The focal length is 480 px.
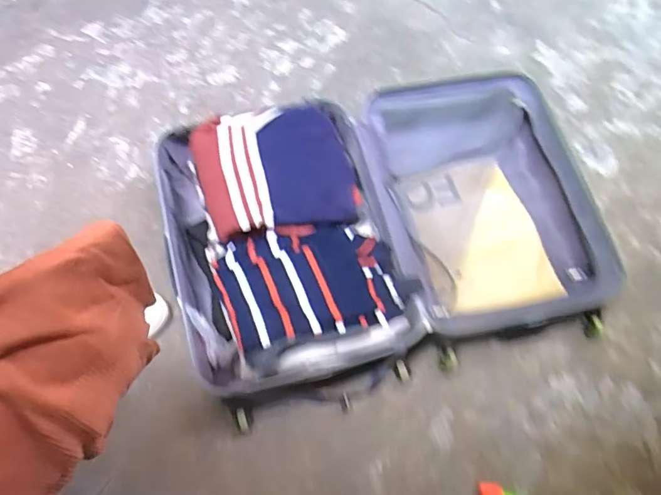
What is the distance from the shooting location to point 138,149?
120.6 centimetres

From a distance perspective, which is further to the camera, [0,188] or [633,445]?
[0,188]

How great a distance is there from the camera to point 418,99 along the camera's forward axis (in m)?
1.184

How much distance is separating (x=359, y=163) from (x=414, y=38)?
22.47 inches

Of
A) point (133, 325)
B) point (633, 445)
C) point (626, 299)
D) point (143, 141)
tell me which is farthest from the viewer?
point (143, 141)

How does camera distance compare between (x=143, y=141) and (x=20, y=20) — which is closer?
(x=143, y=141)

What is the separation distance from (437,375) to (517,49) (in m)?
0.989

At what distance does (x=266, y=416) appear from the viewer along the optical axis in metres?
0.961

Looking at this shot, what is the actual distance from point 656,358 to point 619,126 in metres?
0.619

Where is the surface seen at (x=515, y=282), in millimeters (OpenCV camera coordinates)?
(413, 78, 1073)

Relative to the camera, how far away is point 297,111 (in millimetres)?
1035

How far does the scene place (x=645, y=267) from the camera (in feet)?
3.679

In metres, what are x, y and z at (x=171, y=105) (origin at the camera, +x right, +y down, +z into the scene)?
(-0.417, -0.373, 1.262)

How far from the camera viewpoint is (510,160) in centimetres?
118.3

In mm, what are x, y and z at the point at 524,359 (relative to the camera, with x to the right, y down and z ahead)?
(417, 241, 1034)

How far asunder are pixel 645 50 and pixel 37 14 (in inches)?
68.51

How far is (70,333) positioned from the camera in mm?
418

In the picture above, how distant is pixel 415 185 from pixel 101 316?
82.2 cm

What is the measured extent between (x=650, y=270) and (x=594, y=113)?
18.00 inches

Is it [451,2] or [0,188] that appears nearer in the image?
[0,188]

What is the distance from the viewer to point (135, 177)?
1183 millimetres

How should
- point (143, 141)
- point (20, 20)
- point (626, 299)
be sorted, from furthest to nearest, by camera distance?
point (20, 20)
point (143, 141)
point (626, 299)

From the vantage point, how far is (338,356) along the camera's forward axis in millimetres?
915
